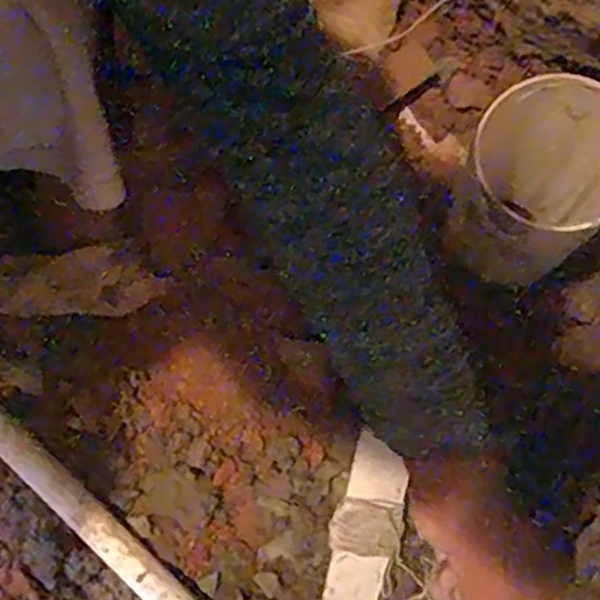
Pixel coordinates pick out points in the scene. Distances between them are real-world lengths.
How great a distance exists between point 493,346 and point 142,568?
0.998 ft

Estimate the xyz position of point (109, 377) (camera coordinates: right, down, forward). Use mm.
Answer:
(-148, 60, 578)

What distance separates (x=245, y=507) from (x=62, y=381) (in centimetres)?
17.0

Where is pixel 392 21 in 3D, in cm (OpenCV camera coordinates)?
(8.1, -24.7, 65.7)

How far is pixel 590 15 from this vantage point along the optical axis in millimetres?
530

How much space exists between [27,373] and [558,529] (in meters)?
0.407

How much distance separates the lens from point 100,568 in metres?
0.558

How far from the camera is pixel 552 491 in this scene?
55.7 centimetres

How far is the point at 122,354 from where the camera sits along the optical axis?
58.4 centimetres

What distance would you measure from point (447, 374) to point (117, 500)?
26.7 cm

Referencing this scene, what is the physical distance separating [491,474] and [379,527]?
9.2cm

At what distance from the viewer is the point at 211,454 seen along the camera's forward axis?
0.571m

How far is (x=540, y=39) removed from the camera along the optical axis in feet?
1.889

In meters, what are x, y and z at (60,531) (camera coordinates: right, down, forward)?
(-0.180, 0.173, 0.560)

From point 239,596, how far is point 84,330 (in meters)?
0.232

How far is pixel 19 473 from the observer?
1.780 ft

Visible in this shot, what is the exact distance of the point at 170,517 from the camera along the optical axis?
0.559 meters

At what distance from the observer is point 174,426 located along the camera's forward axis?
573mm

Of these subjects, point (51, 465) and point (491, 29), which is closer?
point (51, 465)
